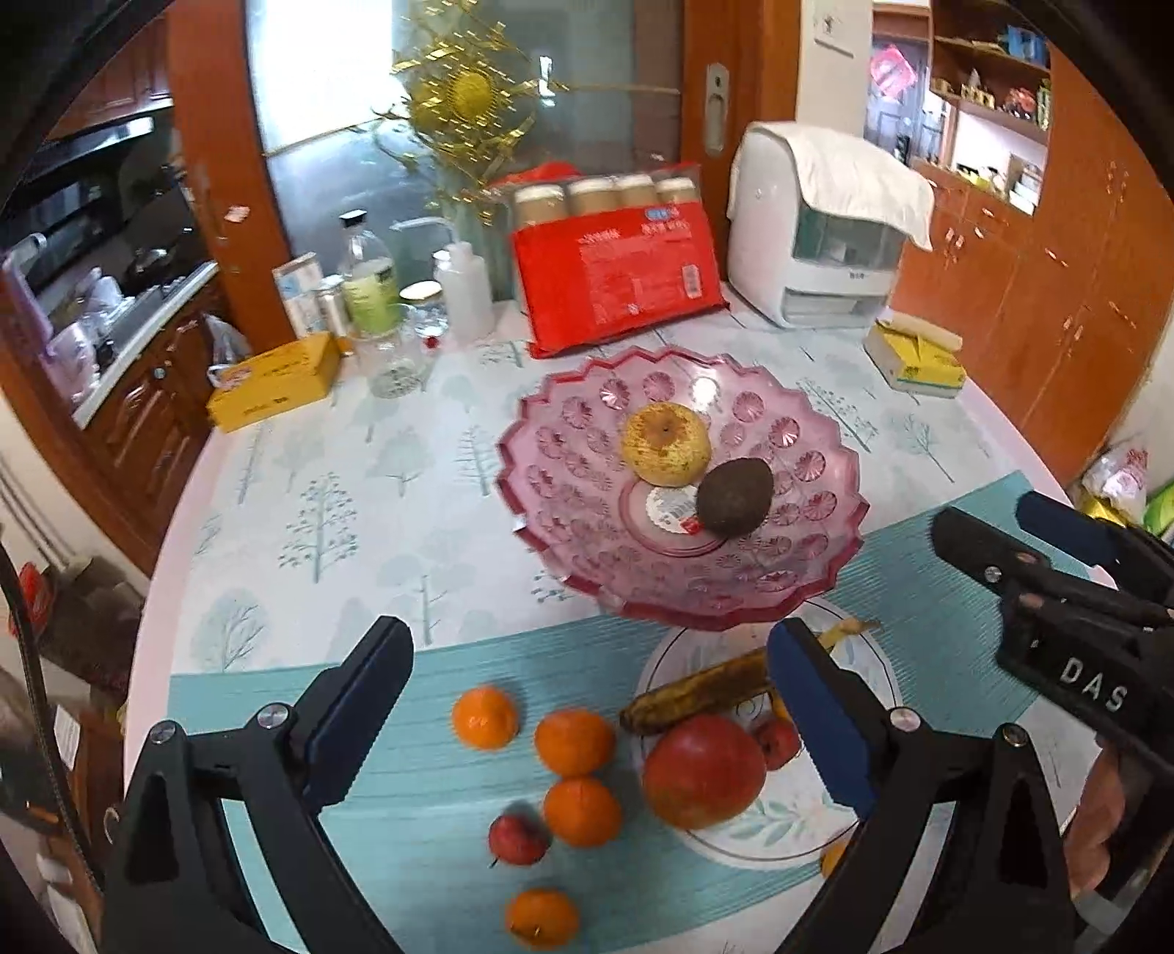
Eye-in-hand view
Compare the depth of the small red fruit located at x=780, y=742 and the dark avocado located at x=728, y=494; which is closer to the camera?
the small red fruit

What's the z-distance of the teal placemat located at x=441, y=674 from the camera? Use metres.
0.284 m

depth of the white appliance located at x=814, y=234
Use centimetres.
45.1 cm

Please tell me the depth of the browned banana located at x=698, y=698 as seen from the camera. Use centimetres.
23.9 cm

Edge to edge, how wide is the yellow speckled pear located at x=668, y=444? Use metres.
0.074 m

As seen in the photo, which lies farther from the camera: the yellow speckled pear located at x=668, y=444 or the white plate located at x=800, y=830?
the yellow speckled pear

